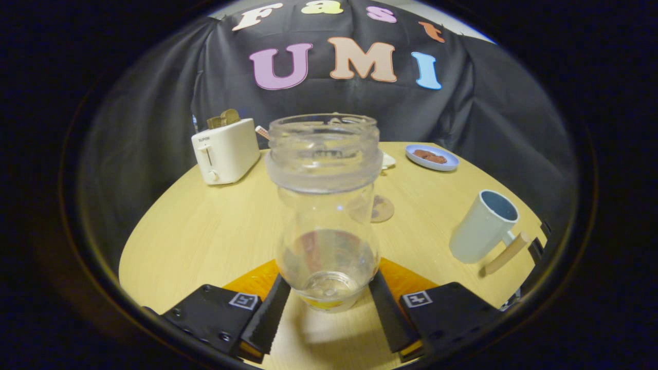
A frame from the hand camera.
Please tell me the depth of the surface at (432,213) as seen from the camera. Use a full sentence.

The surface at (432,213) lies at roughly 286mm from the camera.

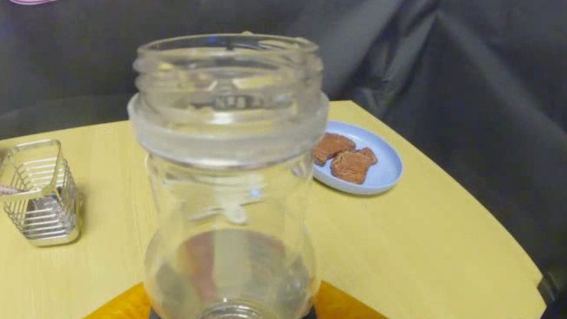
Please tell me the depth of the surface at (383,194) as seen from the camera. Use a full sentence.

The surface at (383,194) lies at roughly 441mm from the camera.

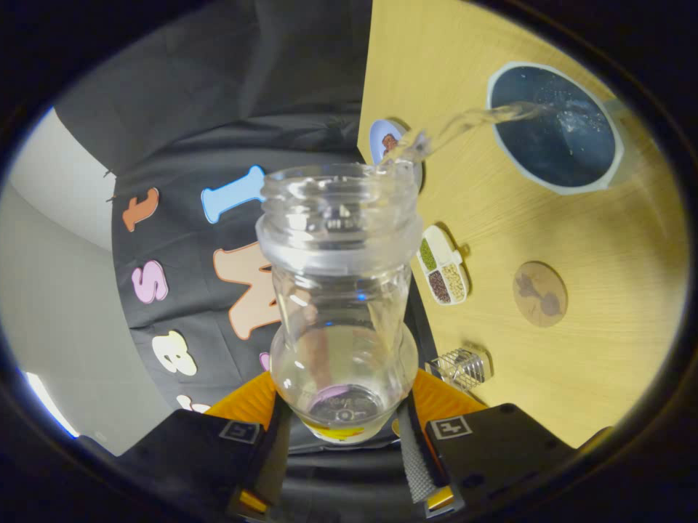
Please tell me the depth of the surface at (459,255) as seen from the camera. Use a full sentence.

The surface at (459,255) lies at roughly 345mm from the camera.

